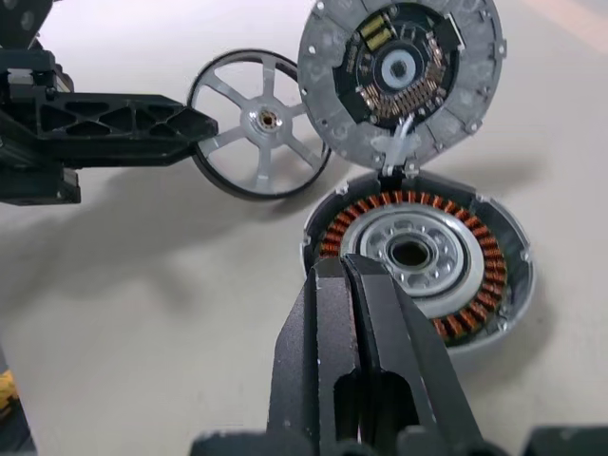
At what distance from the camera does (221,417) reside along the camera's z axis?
0.147 meters

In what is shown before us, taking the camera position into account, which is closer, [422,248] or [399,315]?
[399,315]

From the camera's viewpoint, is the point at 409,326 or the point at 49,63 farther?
the point at 49,63

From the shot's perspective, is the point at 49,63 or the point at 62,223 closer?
the point at 49,63

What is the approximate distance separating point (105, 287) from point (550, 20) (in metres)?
0.403

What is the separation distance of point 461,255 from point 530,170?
0.102 m

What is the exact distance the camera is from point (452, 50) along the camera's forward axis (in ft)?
0.552

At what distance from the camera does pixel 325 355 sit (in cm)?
6.4

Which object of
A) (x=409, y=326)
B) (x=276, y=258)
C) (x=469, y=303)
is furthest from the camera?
(x=276, y=258)

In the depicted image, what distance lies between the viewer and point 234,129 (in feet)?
0.678

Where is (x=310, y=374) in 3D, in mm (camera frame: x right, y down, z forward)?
(2, 24, 62)

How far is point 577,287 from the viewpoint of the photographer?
16.8 cm

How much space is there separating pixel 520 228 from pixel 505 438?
0.267ft

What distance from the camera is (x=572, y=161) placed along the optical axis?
21.7 cm

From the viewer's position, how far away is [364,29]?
16.3cm

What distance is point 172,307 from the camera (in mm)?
182

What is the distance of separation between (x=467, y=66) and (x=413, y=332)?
149mm

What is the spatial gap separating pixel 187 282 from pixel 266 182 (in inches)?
2.80

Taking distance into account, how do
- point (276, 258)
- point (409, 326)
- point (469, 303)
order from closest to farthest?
point (409, 326) → point (469, 303) → point (276, 258)

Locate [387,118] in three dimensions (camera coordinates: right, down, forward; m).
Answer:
(0.043, -0.053, 0.180)

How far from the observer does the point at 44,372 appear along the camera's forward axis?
6.49 inches

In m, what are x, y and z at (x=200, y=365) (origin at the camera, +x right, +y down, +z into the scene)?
(-0.042, 0.060, 0.162)

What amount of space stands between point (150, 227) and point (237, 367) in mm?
101
